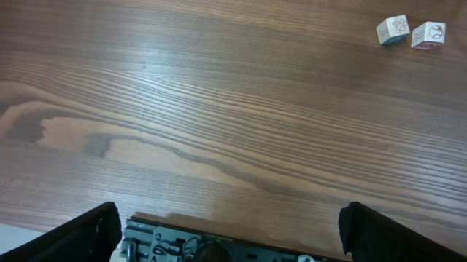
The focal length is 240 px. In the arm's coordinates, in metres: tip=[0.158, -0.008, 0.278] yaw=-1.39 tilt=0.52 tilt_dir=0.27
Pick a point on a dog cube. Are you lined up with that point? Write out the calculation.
Dog cube: pixel (392, 30)
Where the gripper would land: (242, 163)
Error right in the picture ≈ 0.230 m
Error up in the picture ≈ 0.209 m
Picture right, in the arm's axes = (cos(yaw), sin(yaw)) = (cos(-1.39), sin(-1.39)) = (0.180, -0.984)
Picture up, in the arm's axes = (-sin(yaw), cos(yaw)) = (0.984, 0.180)
Move = error right * picture right + error up * picture up = 0.230 * (0.180, -0.984) + 0.209 * (0.984, 0.180) = (0.247, -0.189) m
Goal = tip + move = (0.158, -0.008) + (0.247, -0.189) = (0.405, -0.197) m
Distance to move = sqrt(0.247^2 + (-0.189)^2) = 0.311 m
Lined up (within 0.02 m)? 0.311 >= 0.02, so no
